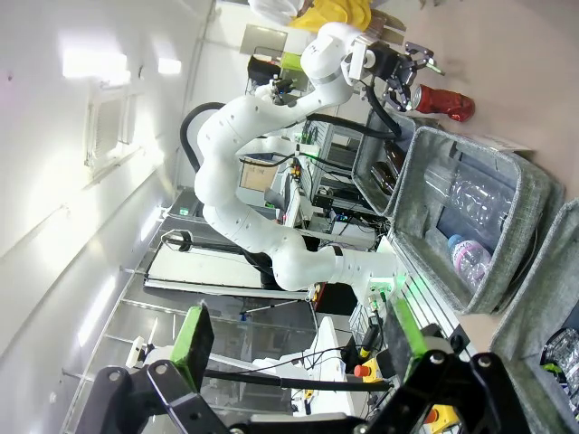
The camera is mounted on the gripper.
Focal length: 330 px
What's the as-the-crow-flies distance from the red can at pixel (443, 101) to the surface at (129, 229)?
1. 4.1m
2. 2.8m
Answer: 1. 4.1m
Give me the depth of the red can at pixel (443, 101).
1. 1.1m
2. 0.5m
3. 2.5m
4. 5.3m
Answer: 2. 0.5m
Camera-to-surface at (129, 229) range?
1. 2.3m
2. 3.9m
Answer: 2. 3.9m
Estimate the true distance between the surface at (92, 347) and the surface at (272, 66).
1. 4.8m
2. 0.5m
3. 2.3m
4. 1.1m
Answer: 1. 4.8m
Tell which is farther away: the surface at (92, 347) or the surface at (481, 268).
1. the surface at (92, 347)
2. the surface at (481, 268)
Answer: 1. the surface at (92, 347)
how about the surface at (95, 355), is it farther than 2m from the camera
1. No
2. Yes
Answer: 2. Yes
